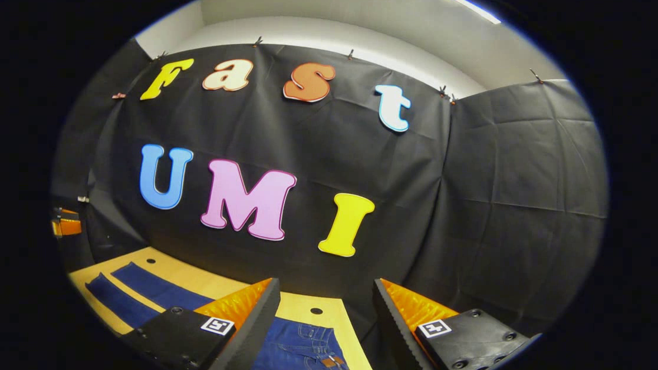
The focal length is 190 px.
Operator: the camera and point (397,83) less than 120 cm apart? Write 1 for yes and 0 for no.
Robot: 1
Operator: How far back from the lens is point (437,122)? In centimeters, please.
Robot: 65.2
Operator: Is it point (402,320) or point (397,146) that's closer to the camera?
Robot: point (402,320)
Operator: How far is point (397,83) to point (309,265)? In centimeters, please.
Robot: 92.4
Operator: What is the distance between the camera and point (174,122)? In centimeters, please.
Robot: 55.3
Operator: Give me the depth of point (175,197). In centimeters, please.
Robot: 60.0
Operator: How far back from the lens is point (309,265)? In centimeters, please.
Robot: 71.3
